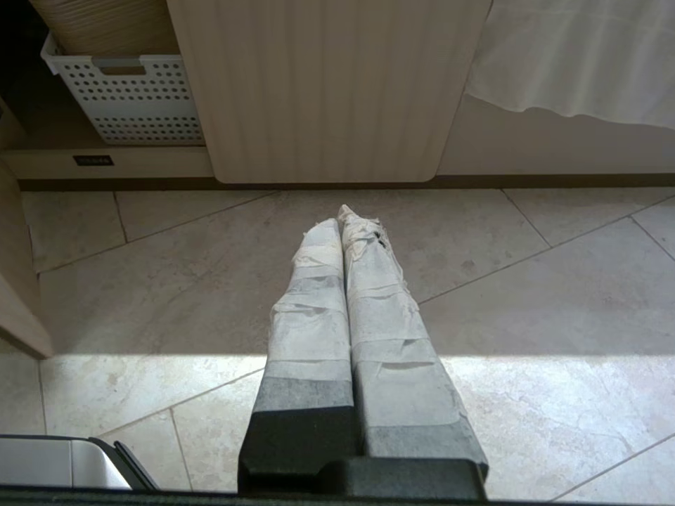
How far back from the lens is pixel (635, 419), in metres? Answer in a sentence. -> Measured from the camera, pixel (635, 419) is 0.709 metres away.
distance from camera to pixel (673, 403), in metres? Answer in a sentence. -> The distance from the camera to pixel (673, 403) comes out to 0.725 metres.
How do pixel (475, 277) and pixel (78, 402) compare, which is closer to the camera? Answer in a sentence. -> Between pixel (475, 277) and pixel (78, 402), the one more in the foreground is pixel (78, 402).
